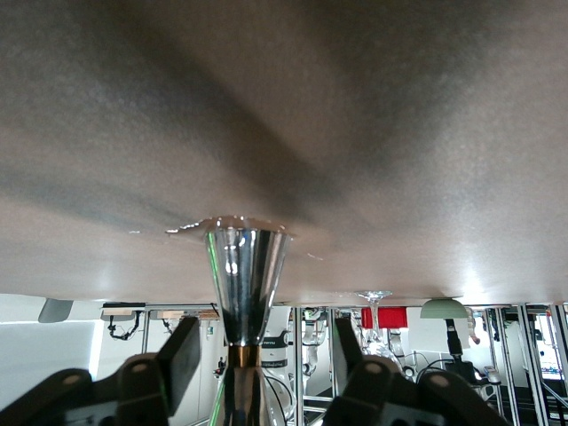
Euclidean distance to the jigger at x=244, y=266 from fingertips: 4.8 centimeters.
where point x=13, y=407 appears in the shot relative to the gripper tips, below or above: Below.
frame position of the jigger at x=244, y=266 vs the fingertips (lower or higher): Higher.
